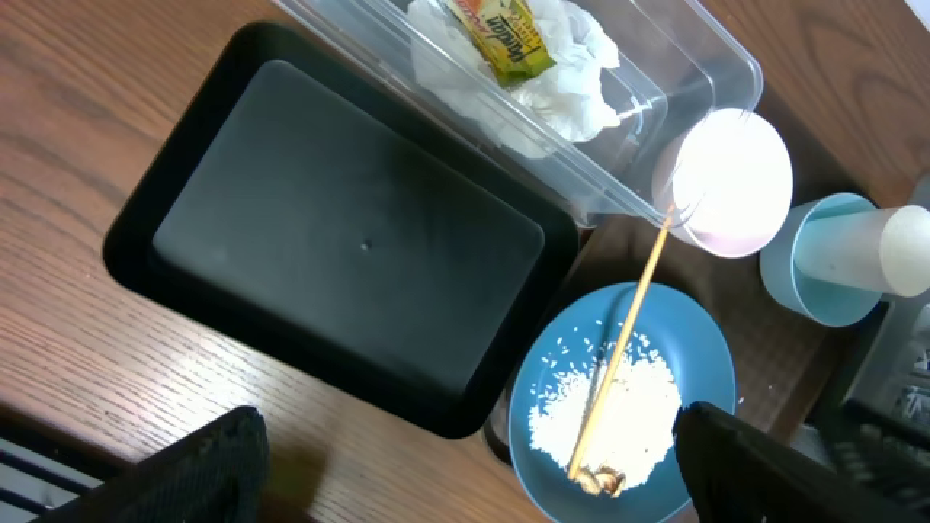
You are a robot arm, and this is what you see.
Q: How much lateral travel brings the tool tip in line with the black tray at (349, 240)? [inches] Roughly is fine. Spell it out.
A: left by three inches
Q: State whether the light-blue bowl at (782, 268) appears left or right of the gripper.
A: right
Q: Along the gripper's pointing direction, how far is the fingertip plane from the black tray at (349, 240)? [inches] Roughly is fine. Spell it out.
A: ten inches
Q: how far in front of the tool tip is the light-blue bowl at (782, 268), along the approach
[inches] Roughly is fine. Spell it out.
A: twelve inches
